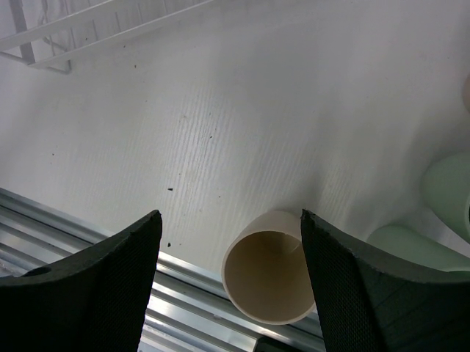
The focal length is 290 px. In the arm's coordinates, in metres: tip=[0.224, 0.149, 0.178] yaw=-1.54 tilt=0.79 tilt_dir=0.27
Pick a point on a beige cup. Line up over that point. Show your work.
Beige cup: pixel (265, 273)
Spot straight below the gripper: (266, 179)
Error right in the picture ~ 0.005 m
Error up in the picture ~ -0.084 m
Picture right, in the arm's axes = (cos(yaw), sin(yaw)) = (cos(-1.54), sin(-1.54)) = (0.031, -1.000)
Picture up, in the arm's axes = (-sin(yaw), cos(yaw)) = (1.000, 0.031)
Move = error right * picture right + error up * picture up = 0.005 * (0.031, -1.000) + (-0.084) * (1.000, 0.031) = (-0.084, -0.008) m
New position = tip + move = (0.224, 0.149) + (-0.084, -0.008) = (0.140, 0.141) m
Length of the move = sqrt((-0.084)**2 + (-0.008)**2) = 0.084 m
Already lined up (within 0.02 m)? 0.084 >= 0.02, so no
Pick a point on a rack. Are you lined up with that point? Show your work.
Rack: pixel (51, 32)
Spot straight below the gripper: (266, 179)
Error right in the picture ~ -0.170 m
Error up in the picture ~ 0.131 m
Picture right, in the arm's axes = (cos(yaw), sin(yaw)) = (cos(-1.54), sin(-1.54)) = (0.031, -1.000)
Picture up, in the arm's axes = (-sin(yaw), cos(yaw)) = (1.000, 0.031)
Move = error right * picture right + error up * picture up = -0.170 * (0.031, -1.000) + 0.131 * (1.000, 0.031) = (0.126, 0.174) m
New position = tip + move = (0.224, 0.149) + (0.126, 0.174) = (0.350, 0.323) m
Length of the move = sqrt(0.126**2 + 0.174**2) = 0.215 m
Lined up (within 0.02 m)? 0.215 >= 0.02, so no
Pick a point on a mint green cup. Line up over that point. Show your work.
Mint green cup: pixel (446, 180)
Spot straight below the gripper: (266, 179)
Error right in the picture ~ 0.148 m
Error up in the picture ~ 0.009 m
Picture right, in the arm's axes = (cos(yaw), sin(yaw)) = (cos(-1.54), sin(-1.54)) = (0.031, -1.000)
Picture up, in the arm's axes = (-sin(yaw), cos(yaw)) = (1.000, 0.031)
Move = error right * picture right + error up * picture up = 0.148 * (0.031, -1.000) + 0.009 * (1.000, 0.031) = (0.014, -0.148) m
New position = tip + move = (0.224, 0.149) + (0.014, -0.148) = (0.238, 0.001) m
Length of the move = sqrt(0.014**2 + (-0.148)**2) = 0.149 m
Already lined up (within 0.02 m)? 0.149 >= 0.02, so no
